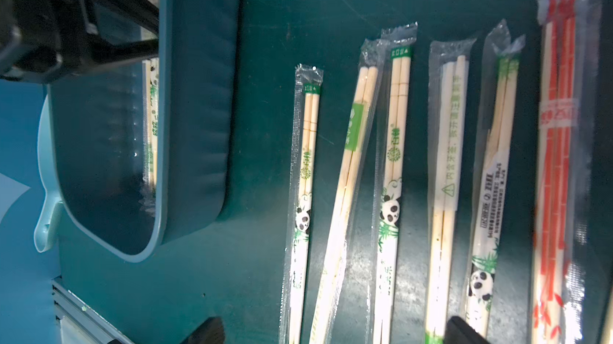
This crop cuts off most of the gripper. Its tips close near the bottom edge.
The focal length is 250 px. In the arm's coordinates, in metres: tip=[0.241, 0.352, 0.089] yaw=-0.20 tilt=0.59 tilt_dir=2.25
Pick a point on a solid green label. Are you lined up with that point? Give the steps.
Solid green label: at (356, 110)
Spot straight below the gripper: (382, 271)
Error right in the picture ≈ -0.017 m
Error up in the picture ≈ 0.097 m
Picture right, in the arm's axes = (cos(yaw), sin(yaw)) = (cos(-0.20), sin(-0.20)) = (0.980, -0.199)
Picture up, in the arm's axes = (-sin(yaw), cos(yaw)) = (0.199, 0.980)
Move = error right × picture right + error up × picture up = -0.017 × (0.980, -0.199) + 0.097 × (0.199, 0.980) = (0.003, 0.098) m
Target = tip + move = (0.241, 0.352) + (0.003, 0.098) = (0.244, 0.450) m
Length of the move = √(0.003² + 0.098²) = 0.098 m
Lined up (within 0.02 m)? 0.098 ≥ 0.02, so no
